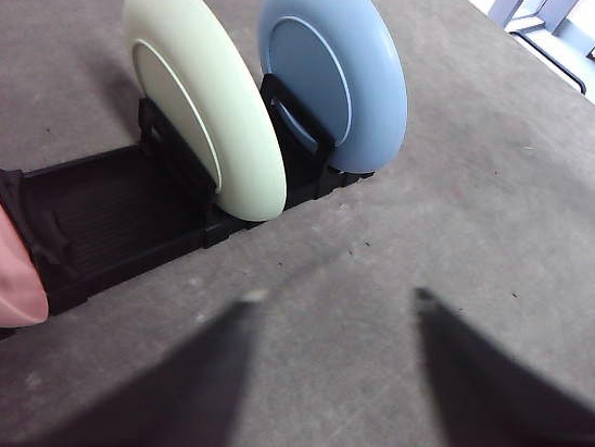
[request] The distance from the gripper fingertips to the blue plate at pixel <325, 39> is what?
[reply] That's about 29.6 centimeters.
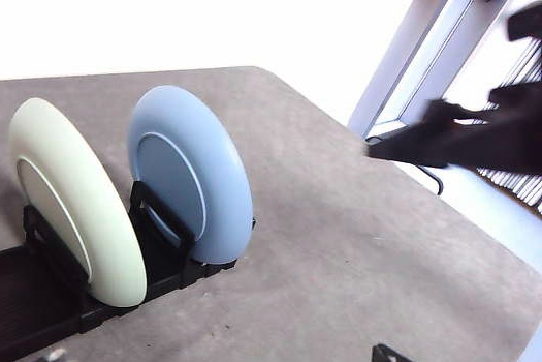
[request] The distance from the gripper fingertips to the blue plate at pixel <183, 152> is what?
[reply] That's about 32.9 centimeters.
